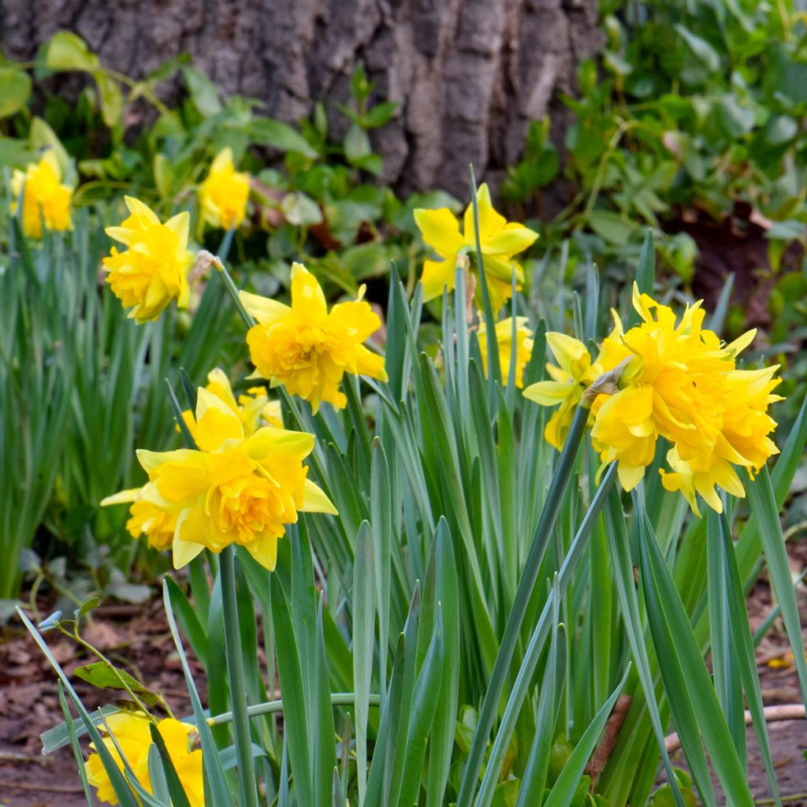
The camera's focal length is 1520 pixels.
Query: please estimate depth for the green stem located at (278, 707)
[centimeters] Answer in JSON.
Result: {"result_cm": 73.4}
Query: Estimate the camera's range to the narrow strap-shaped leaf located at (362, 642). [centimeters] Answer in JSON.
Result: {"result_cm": 68.4}
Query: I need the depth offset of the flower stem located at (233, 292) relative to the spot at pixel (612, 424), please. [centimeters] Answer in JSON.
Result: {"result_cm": 16.5}
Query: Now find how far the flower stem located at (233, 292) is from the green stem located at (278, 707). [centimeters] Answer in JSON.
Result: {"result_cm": 20.4}
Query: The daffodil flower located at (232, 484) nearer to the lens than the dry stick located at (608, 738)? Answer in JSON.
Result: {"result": true}
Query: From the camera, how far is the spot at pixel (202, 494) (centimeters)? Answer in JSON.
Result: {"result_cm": 60.9}
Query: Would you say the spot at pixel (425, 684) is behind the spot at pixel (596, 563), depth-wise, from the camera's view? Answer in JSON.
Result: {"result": false}
